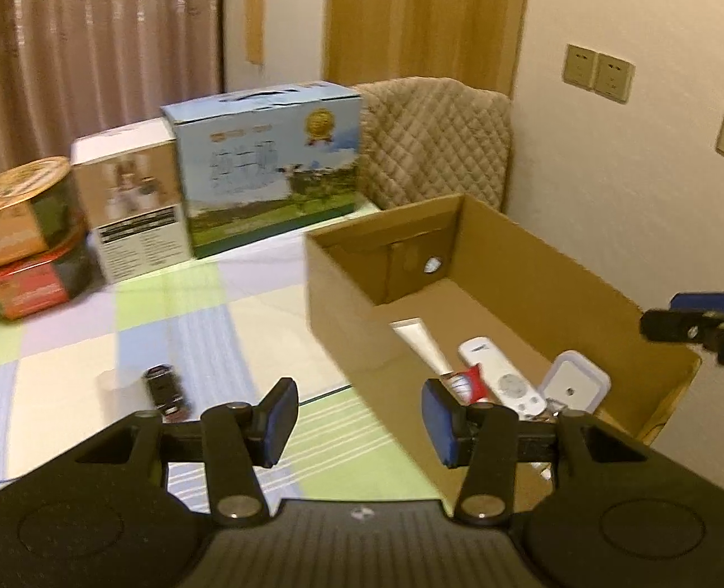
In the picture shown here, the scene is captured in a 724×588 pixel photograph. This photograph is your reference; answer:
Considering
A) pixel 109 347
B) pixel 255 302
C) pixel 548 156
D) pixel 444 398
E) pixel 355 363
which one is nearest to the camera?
pixel 444 398

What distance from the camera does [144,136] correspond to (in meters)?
0.452

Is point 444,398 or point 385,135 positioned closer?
point 444,398

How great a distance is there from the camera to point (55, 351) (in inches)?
15.91

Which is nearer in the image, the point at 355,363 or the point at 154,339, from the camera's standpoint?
the point at 355,363

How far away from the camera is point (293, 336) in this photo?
1.528 feet

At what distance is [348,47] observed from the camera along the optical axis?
64.5 cm

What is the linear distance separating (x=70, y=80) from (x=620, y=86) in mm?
1557

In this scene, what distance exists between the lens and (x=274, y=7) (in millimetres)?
758

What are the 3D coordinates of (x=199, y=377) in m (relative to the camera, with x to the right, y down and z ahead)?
(-0.169, 0.088, 0.408)

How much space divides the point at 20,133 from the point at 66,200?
1.019 m

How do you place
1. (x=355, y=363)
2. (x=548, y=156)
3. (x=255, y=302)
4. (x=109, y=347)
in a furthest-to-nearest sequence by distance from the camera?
(x=548, y=156) → (x=255, y=302) → (x=109, y=347) → (x=355, y=363)

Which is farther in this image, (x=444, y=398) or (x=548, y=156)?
(x=548, y=156)

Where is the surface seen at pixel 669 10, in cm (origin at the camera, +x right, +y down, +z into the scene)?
(57.7, -52.7, 47.8)

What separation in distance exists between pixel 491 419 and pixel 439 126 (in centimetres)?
78.4

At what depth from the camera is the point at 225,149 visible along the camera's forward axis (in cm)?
49.3

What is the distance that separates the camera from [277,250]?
592 mm

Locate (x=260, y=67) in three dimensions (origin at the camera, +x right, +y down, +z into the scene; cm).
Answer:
(-25.7, -56.9, 91.9)

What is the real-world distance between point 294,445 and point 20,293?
0.403 meters

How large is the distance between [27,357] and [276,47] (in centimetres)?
79.0

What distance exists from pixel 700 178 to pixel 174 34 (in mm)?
1539

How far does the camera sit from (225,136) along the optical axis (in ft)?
1.581

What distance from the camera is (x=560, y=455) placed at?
8.0 centimetres
